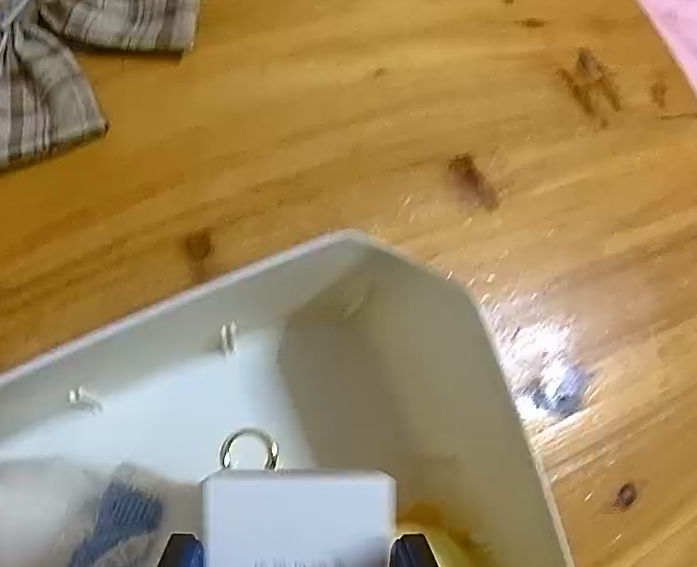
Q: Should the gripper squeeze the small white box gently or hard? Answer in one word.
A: Gently
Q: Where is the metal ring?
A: Inside the white bin
Q: How far is the wooden table at (384, 63) to the white bin at (412, 361)?
A: 18.4 centimetres
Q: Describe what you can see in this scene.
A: A white bin with angled corners sits on a shiny, knotty wooden surface, with a metal ring, something blue and something yellow inside it. A small white box is between the dark gripper tips at the bottom of the view. A piece of plaid fabric lies in the top left corner, and something pink shows at the top right.
